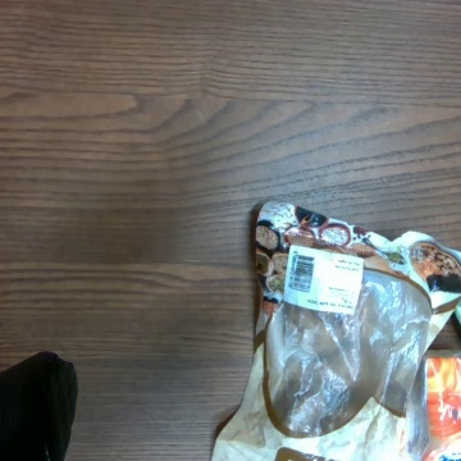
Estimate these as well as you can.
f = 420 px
**Question:** does the tool need to go right to center on the white barcode label located at x=324, y=273
Return a boolean.
**Answer:** true

**Question:** how much further does the gripper need to advance to be level with the snack bag located at x=359, y=290
Measure in mm.
**Answer:** 156 mm

**Question:** How far is the white barcode label located at x=324, y=273 beyond where the jaws currently end, along the gripper axis (mm)?
**Answer:** 160 mm

**Question:** Tell me whether the snack bag located at x=359, y=290 sits left of the fingers. Return a boolean.
**Answer:** false

